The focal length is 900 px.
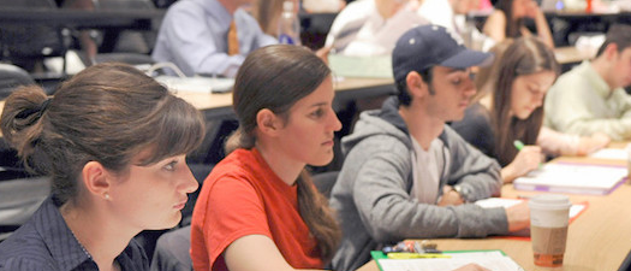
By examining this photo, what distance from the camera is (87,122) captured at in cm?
126

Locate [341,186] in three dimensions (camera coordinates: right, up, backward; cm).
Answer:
(7, -13, -228)

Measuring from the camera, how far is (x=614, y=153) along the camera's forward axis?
11.3 ft

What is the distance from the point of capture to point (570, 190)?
8.73 feet

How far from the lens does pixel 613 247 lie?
2.01m

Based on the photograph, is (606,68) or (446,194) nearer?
(446,194)

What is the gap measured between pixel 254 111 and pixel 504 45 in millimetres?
1632

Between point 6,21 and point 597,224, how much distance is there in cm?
318

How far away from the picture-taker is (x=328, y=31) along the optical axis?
6.79 meters

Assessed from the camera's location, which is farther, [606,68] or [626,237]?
[606,68]

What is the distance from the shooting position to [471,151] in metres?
2.71

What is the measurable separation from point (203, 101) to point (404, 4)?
3220 millimetres

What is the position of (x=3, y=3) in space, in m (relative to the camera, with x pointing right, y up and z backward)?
(-1.84, 0.78, -5.23)

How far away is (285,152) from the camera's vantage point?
1869 millimetres

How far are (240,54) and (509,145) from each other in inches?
60.7

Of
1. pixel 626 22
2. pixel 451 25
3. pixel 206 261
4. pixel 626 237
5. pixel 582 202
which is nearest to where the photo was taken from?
pixel 206 261

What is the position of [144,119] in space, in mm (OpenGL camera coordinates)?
(-247, 23, -1297)

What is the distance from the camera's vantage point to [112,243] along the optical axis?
134 cm

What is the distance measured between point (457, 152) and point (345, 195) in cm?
53

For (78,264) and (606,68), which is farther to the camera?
(606,68)

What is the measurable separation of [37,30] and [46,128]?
4429 mm

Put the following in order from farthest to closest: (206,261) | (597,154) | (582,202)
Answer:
1. (597,154)
2. (582,202)
3. (206,261)

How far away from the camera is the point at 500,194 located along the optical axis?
8.73 feet
